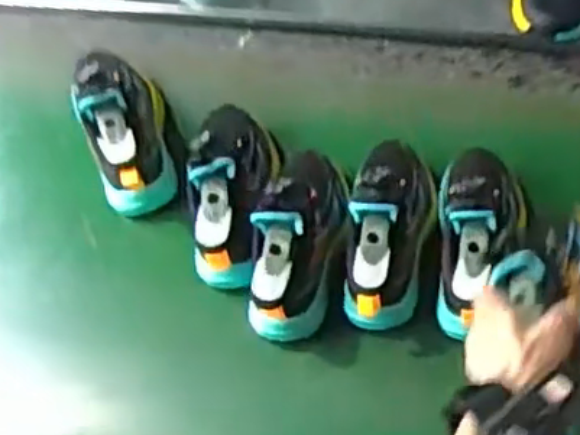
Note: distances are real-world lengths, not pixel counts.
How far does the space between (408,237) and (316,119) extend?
0.657 ft

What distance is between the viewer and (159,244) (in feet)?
2.857

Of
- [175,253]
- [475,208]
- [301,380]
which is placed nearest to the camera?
[475,208]

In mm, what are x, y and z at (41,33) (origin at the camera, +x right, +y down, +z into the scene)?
(-274, -204, 1041)

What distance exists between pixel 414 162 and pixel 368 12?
0.509 metres

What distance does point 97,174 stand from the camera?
888mm

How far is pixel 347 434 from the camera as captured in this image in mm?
722

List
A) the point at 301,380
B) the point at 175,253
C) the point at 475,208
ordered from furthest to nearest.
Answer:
the point at 175,253, the point at 301,380, the point at 475,208

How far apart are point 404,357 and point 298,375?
0.105 meters

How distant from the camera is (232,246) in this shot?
2.522 feet

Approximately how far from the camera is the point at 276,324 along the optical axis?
2.504 ft

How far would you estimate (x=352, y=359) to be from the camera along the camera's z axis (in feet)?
2.521

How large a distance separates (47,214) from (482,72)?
1.530 ft

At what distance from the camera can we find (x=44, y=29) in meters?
1.057

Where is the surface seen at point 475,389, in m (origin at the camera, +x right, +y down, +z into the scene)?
(0.110, 0.103, 0.489)

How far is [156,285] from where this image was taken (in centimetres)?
86.6

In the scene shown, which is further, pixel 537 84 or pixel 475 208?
pixel 537 84

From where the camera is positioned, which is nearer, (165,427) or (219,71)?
(165,427)

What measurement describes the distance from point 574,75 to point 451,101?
0.429 feet

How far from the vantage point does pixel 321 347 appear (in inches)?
31.13

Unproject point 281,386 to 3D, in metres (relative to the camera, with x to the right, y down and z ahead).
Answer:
(-0.007, 0.159, 0.792)

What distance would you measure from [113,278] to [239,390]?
0.173 metres
